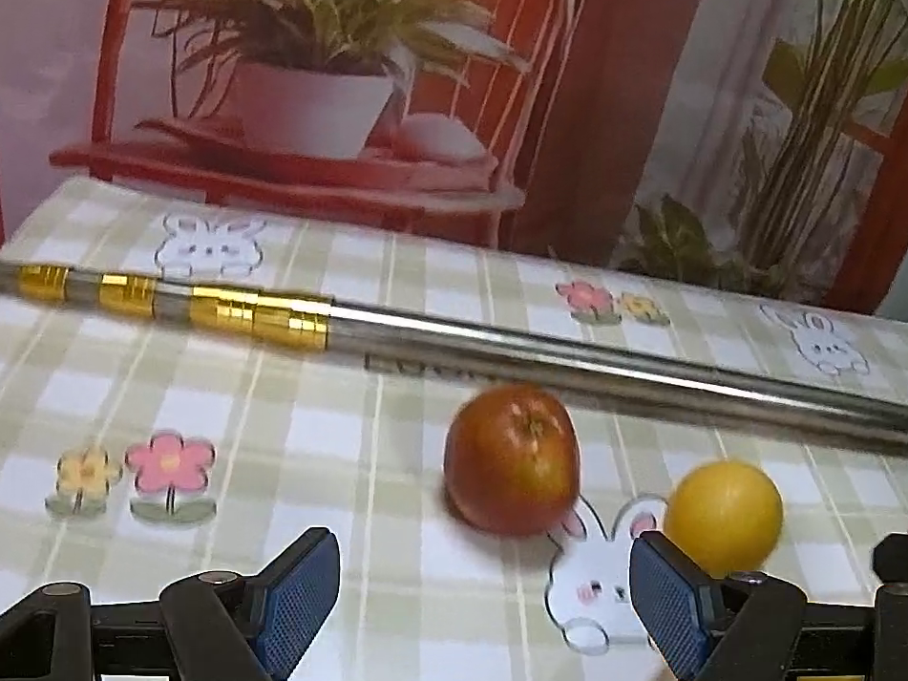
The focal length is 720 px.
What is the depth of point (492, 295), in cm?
47.2
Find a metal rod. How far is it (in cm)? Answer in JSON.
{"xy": [301, 322], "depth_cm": 37.1}
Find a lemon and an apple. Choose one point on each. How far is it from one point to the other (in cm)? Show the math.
Lemon: at (725, 507), depth ≈ 29.4 cm
Apple: at (513, 447), depth ≈ 29.0 cm
Difference across the image ≈ 9.7 cm
Depth difference = 29.4 - 29.0 = 0.4 cm
Straight-line distance = √(difference across the image² + depth difference²) = √(9.7² + 0.4²) = 9.7 cm
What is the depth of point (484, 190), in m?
0.685
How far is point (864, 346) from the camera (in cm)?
54.2
